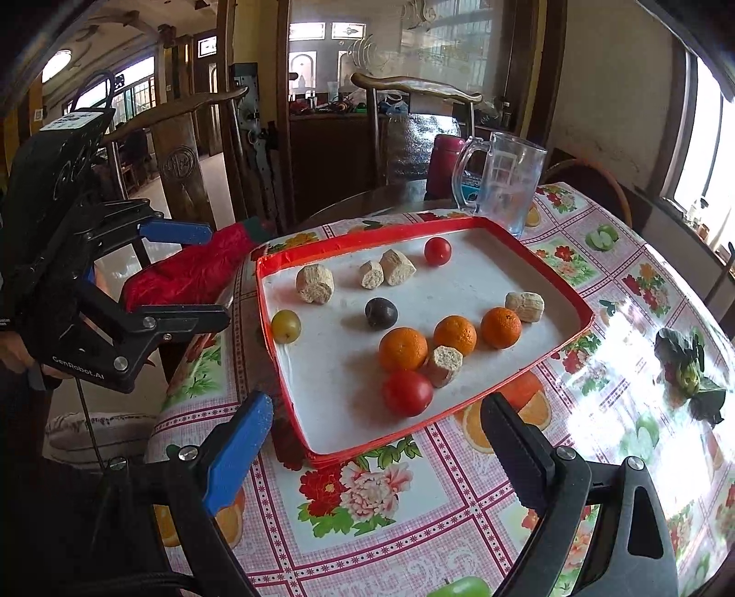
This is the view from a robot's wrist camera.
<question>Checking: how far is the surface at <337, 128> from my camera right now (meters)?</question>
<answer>The surface at <337, 128> sits about 0.994 m away.</answer>
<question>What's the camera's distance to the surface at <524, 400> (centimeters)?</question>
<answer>Looks like 20.0 cm.</answer>
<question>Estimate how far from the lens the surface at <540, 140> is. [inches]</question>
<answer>Somewhere near 50.0 in.</answer>
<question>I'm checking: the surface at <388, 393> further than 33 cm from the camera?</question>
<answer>nope</answer>
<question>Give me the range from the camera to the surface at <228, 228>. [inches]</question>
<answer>Close to 27.1 in.</answer>
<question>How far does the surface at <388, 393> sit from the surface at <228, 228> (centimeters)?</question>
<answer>I get 71.9 cm.</answer>
